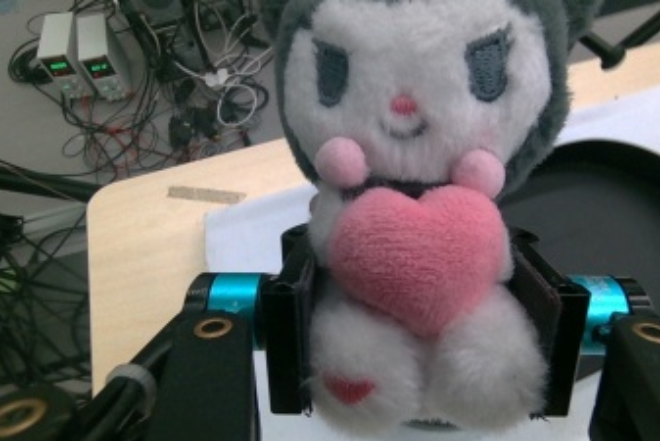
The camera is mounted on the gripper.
[request] What distance is the pink heart at (418, 249) from the camera at?
[reply] 5.7 cm.
[request] Distance of the plush toy at (424, 95) from the lens?
[reply] 6.3 cm.
[request] How wide is the pink heart at (418, 249), for grasping purposes?
[reply] 2.3 cm.
